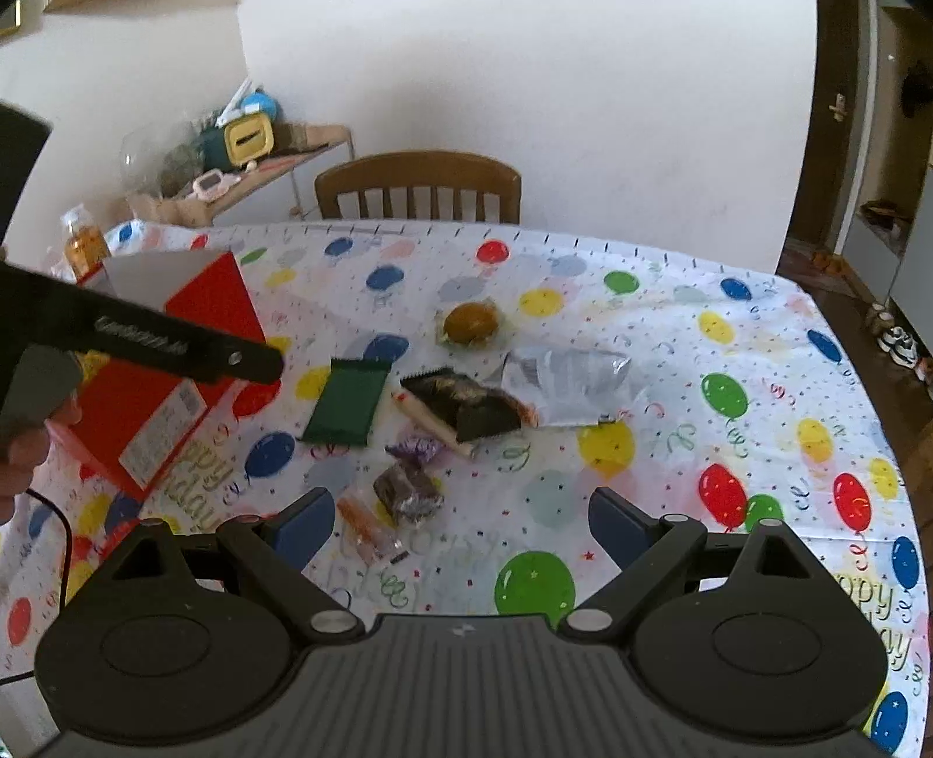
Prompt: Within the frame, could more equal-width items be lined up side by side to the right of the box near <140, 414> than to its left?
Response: yes

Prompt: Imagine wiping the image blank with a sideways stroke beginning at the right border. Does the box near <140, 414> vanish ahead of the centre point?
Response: no

